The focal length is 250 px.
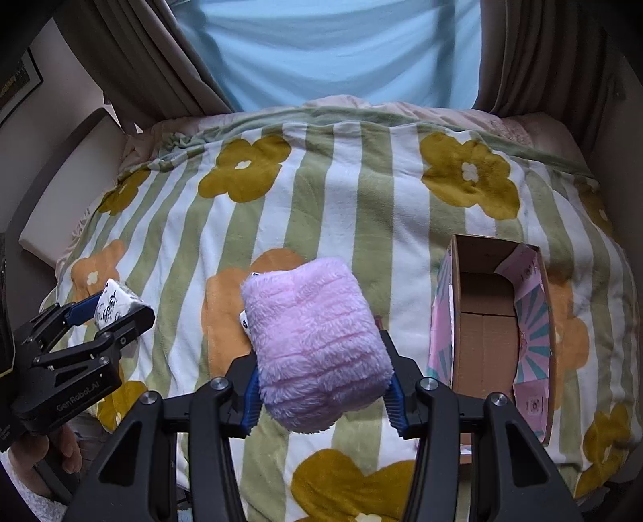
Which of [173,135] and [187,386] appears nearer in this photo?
[187,386]

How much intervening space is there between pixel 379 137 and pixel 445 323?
45.4cm

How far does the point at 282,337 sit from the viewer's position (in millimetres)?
89

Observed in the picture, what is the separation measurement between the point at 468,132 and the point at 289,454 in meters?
0.751

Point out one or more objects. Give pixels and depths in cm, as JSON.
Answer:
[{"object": "open cardboard box", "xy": [488, 321], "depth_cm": 33.4}, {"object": "fluffy pink roll", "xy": [316, 349], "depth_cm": 8.3}]

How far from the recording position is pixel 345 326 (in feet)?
0.282

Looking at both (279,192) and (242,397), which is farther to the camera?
(279,192)

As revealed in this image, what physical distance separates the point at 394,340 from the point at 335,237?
0.680ft

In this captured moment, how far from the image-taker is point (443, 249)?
0.401 m

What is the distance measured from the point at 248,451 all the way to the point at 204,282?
0.319m

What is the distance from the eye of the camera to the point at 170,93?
0.625 meters

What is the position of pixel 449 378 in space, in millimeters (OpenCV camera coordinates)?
(149, 123, 242)

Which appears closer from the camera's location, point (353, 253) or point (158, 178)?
point (353, 253)

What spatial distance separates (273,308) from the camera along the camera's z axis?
0.317ft

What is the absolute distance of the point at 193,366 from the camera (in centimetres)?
37.6

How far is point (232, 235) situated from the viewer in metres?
0.475

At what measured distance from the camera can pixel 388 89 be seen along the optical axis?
725mm

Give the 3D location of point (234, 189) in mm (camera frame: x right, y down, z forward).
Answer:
(-202, -193, 520)
